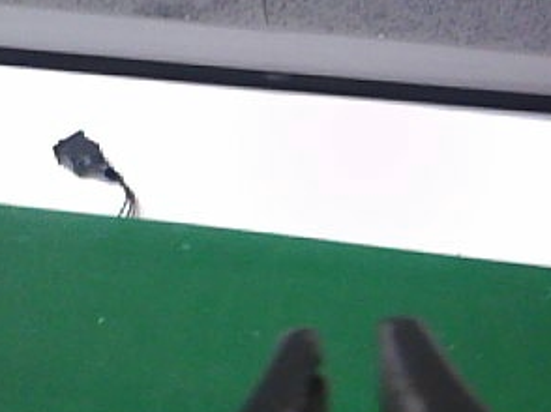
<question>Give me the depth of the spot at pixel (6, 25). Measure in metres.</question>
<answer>About 0.585 metres</answer>
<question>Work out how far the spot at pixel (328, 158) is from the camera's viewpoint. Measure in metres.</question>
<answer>About 0.534 metres</answer>
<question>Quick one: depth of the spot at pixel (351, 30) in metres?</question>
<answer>About 0.517 metres</answer>
